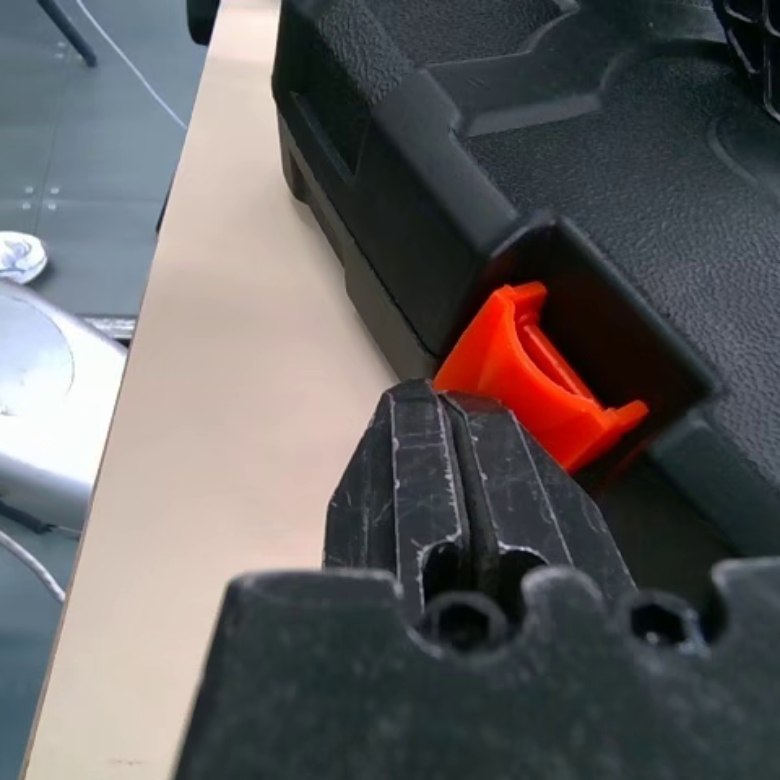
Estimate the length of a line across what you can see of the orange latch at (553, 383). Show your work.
Real size ~ 3.0 cm
Endpoints: (469, 322), (625, 435)
Apparent size = sqrt((625 - 469)**2 + (435 - 322)**2) = 193 px
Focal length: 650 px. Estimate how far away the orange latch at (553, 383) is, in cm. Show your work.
Distance from the camera = focal length * real size / apparent size = 650 * 3.0 / 193 = 10.1 cm
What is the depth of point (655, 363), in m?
0.10
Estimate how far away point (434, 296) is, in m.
0.12
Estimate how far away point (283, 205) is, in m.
0.18
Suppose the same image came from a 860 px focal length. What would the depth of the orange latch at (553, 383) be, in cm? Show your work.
Distance from the camera = focal length * real size / apparent size = 860 * 3.0 / 193 = 13.4 cm
